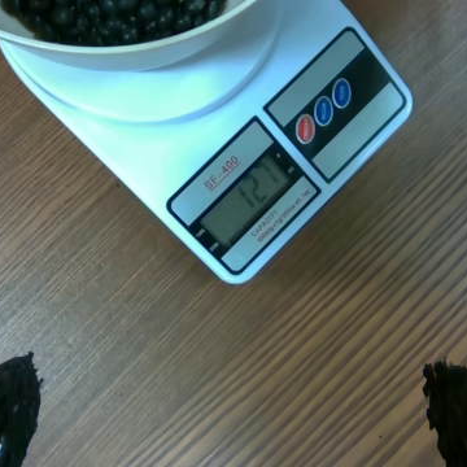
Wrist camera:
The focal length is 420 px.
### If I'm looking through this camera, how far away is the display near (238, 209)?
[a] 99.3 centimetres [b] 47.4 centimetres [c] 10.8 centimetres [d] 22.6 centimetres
d

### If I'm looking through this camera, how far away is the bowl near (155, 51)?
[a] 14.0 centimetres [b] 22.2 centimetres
a

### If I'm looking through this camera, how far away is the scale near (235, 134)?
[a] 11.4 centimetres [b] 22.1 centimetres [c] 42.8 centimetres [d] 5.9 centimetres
b

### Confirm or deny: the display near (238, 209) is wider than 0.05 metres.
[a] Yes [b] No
b

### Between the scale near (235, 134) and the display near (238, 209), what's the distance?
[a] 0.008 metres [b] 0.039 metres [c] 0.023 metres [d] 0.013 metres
b

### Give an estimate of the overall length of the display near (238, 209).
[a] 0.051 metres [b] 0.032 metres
a

